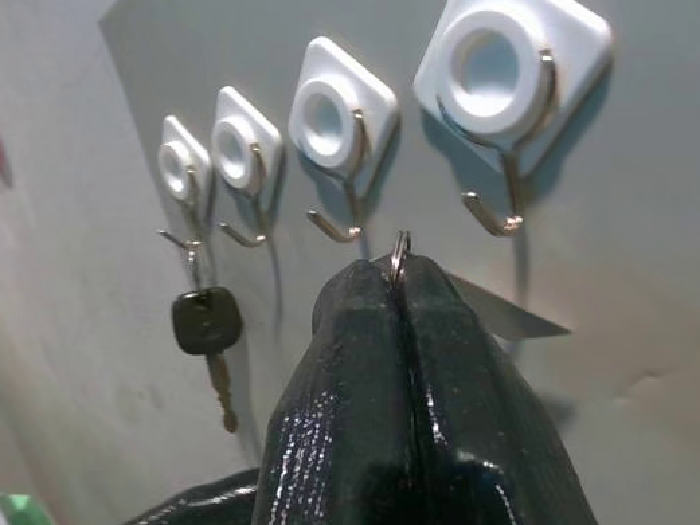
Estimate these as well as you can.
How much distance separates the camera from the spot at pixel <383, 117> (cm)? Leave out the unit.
17.6
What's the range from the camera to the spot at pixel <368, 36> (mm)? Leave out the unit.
176
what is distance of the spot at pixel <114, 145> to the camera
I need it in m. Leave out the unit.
0.407
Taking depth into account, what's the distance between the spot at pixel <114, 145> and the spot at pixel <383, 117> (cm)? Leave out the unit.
30.1
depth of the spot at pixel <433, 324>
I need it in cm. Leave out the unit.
7.2
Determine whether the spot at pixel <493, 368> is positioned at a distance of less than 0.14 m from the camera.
yep
